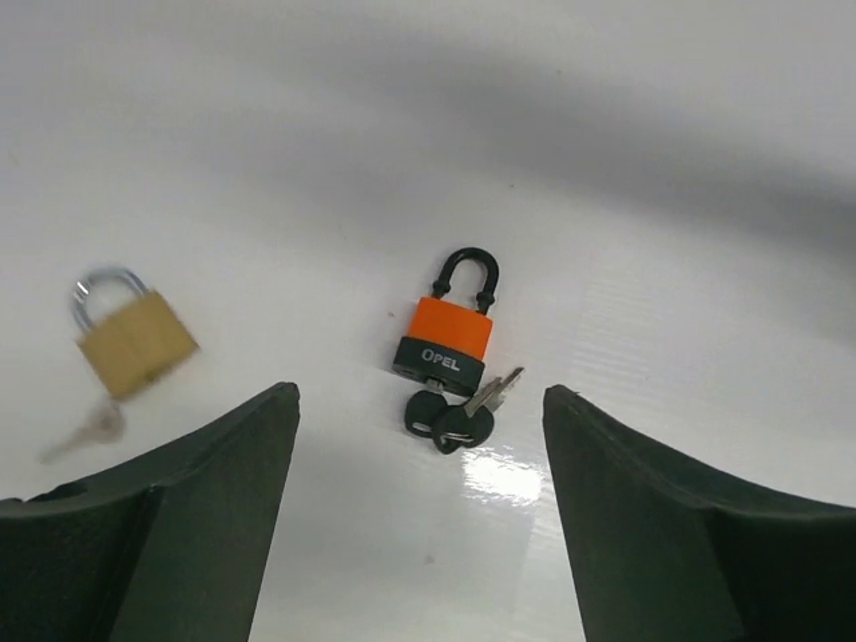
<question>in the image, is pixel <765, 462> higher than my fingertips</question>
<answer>No</answer>
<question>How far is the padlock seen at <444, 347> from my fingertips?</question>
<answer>Roughly 115 mm</answer>
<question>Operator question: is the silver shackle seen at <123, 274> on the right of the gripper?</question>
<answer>No</answer>
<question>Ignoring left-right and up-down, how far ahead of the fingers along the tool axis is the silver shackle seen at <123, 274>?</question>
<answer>Roughly 130 mm</answer>
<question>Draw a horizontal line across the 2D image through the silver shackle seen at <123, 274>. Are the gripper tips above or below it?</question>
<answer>Below</answer>
